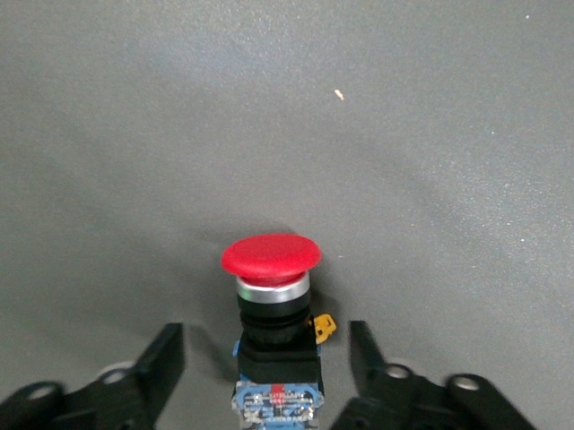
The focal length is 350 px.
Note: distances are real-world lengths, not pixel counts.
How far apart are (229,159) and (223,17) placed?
57mm

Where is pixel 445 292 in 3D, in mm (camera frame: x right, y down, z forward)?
(72, 34, 159)

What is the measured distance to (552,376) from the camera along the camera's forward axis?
16.5 centimetres

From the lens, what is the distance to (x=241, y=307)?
136 millimetres

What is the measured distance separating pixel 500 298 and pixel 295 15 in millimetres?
154

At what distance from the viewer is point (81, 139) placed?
5.92 inches

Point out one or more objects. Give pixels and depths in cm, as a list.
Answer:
- grey table (403, 133): 14.7 cm
- red-capped button (271, 269): 12.7 cm

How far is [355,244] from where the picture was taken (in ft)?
0.51

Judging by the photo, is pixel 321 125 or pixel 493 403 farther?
pixel 321 125

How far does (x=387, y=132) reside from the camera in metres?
0.15

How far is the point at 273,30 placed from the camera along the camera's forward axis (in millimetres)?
141

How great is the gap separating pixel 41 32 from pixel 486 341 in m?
0.24

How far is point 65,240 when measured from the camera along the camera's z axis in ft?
0.52

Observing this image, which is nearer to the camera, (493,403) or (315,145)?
(493,403)

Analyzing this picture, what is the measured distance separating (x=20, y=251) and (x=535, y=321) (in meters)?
0.24

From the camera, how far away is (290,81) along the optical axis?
0.473ft

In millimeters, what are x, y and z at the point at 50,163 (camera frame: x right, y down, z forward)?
(-106, -25, 152)

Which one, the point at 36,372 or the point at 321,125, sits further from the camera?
the point at 36,372
